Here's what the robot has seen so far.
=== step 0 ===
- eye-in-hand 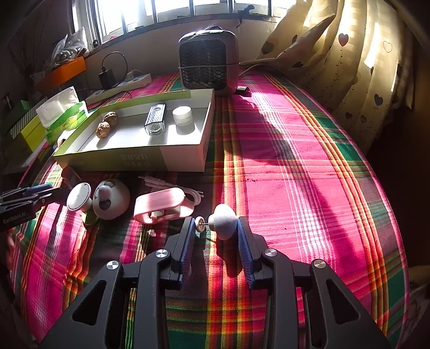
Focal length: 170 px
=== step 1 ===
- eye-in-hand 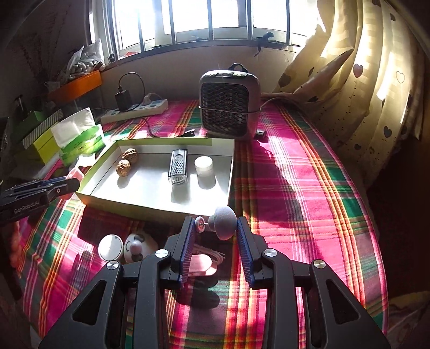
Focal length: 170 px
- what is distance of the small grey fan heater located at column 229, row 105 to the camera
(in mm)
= 264
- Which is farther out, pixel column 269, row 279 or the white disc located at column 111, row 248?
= white disc located at column 111, row 248
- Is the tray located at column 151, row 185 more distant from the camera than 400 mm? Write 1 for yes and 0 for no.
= 0
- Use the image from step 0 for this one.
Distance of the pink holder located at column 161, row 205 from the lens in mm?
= 118
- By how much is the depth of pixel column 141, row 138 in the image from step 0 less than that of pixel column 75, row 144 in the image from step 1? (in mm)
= 99
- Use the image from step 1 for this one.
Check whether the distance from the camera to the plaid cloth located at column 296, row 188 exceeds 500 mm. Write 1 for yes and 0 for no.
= 0
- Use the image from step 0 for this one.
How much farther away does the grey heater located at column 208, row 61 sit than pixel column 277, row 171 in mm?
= 71
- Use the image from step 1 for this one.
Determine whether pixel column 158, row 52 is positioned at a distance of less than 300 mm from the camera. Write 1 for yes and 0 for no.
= 0
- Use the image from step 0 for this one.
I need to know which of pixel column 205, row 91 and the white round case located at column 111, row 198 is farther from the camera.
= pixel column 205, row 91
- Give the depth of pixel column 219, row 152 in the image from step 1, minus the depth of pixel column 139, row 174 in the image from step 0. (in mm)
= 107
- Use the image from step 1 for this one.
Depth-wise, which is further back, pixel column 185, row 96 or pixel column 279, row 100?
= pixel column 185, row 96
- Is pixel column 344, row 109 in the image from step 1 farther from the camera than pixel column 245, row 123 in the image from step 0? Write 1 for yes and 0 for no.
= 1
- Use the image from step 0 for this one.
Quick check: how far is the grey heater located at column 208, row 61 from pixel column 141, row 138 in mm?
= 174
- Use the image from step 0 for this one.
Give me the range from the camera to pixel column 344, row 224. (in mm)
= 114
